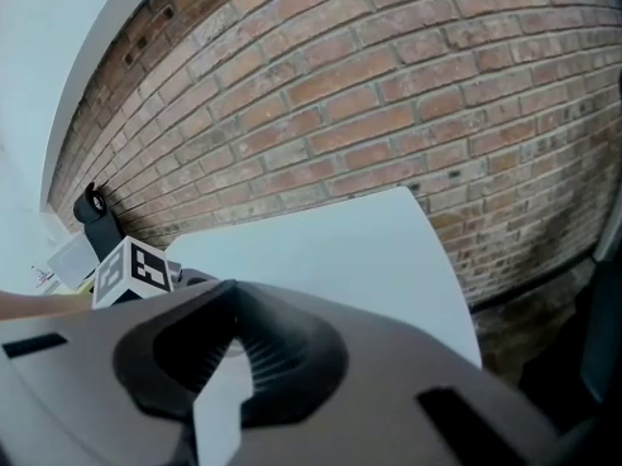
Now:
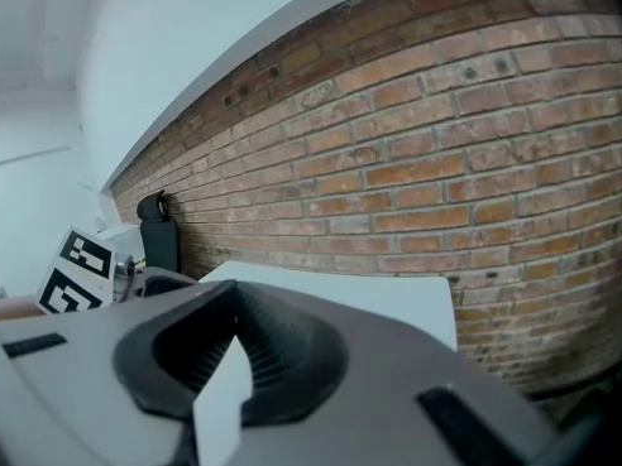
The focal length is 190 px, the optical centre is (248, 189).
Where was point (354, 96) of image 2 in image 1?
[256, 14]
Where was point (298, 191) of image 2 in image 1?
[223, 134]
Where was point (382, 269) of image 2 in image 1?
[333, 194]
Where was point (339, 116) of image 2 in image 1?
[245, 39]
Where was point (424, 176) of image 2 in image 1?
[351, 80]
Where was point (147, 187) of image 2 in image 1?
[79, 186]
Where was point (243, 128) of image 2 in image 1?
[149, 83]
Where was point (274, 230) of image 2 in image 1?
[211, 186]
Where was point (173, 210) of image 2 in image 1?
[110, 201]
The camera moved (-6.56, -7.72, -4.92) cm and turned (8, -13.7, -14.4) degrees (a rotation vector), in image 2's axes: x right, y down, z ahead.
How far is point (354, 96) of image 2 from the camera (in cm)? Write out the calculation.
In image 1: (256, 14)
Lens distortion: too large to triangulate
Depth ~ 37.8 cm
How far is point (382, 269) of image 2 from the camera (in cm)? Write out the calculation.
In image 1: (333, 194)
Lens distortion: too large to triangulate
Depth ~ 42.2 cm
